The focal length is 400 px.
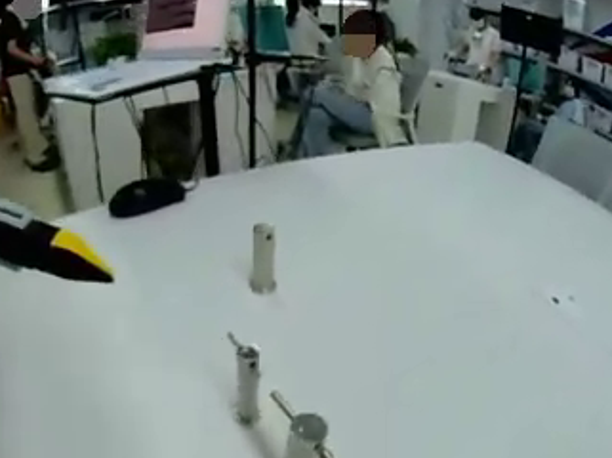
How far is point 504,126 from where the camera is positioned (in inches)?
138.64

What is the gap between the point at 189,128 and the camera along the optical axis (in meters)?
2.427

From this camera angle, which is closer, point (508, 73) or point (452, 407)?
point (452, 407)

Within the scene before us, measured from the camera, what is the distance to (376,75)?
2.160 m

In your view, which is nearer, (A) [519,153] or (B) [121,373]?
(B) [121,373]

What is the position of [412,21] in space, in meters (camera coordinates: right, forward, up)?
(1.572, 4.901, 2.847)

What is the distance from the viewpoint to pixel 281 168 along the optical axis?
0.688 meters

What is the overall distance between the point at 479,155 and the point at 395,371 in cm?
80.0

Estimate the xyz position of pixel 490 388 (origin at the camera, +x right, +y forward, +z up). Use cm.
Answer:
(16.1, 29.6, -12.0)

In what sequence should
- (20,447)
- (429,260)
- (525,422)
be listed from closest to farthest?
(20,447)
(525,422)
(429,260)

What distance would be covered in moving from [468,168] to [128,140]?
1.683 m

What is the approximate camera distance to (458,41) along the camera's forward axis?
4548mm

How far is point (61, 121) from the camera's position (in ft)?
5.960

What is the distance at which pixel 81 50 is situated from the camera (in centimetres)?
372.3

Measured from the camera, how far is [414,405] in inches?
10.83

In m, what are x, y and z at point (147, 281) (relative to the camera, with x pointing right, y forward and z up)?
(-0.157, 0.380, -0.050)

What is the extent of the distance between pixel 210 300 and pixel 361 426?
0.182m

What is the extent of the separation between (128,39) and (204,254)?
336.6cm

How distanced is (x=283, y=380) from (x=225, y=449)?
0.072 meters

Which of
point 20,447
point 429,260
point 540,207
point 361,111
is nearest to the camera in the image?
point 20,447

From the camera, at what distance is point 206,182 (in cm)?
61.8

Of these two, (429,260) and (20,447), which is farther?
(429,260)

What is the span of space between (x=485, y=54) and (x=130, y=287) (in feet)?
15.170
